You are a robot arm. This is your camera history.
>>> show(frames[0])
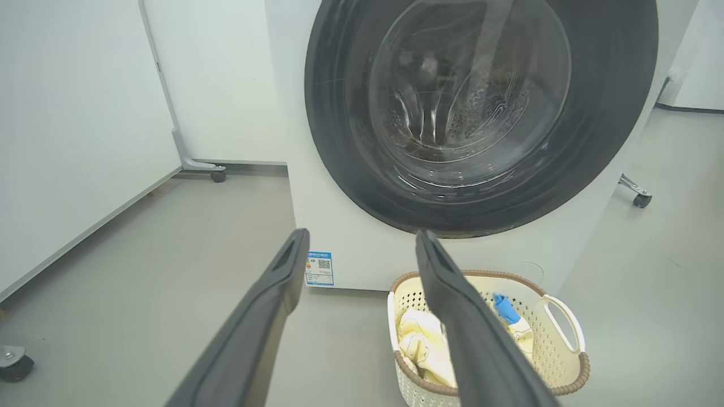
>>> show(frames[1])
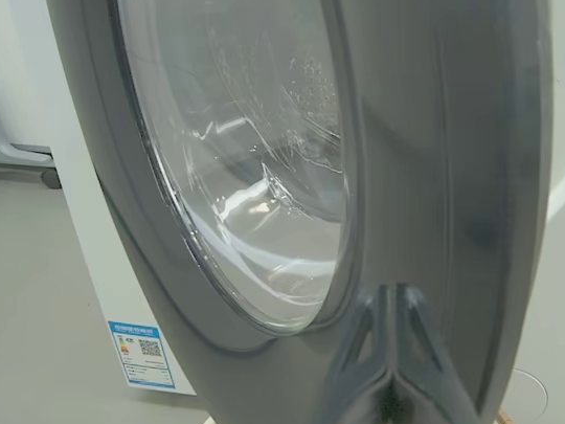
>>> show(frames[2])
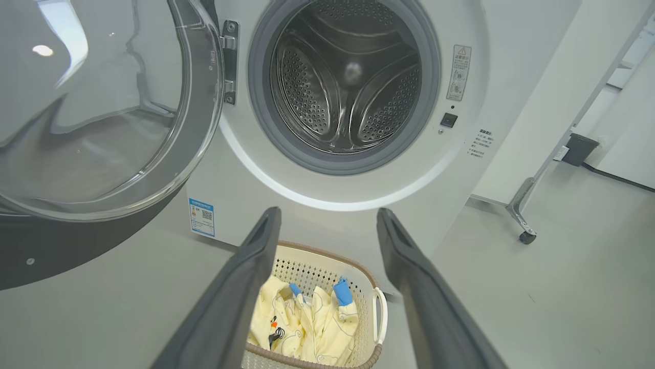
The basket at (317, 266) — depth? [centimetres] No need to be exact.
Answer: I'd say 55 centimeters.
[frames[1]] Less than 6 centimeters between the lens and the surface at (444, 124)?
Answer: no
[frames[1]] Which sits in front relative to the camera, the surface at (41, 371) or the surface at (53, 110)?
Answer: Going with the surface at (53, 110).
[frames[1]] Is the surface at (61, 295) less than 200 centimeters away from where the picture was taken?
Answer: yes
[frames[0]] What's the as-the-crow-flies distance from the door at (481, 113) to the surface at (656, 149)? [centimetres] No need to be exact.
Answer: Estimated: 182 centimeters.
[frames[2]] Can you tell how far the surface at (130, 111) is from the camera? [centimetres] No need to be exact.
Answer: It's 30 centimeters away.
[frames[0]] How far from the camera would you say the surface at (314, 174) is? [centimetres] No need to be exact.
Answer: Estimated at 49 centimeters.
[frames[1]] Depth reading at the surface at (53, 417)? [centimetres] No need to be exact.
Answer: Depth: 70 centimeters.
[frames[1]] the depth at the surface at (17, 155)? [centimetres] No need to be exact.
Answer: 137 centimeters or so.
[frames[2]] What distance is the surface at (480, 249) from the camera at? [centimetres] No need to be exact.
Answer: It's 91 centimeters away.
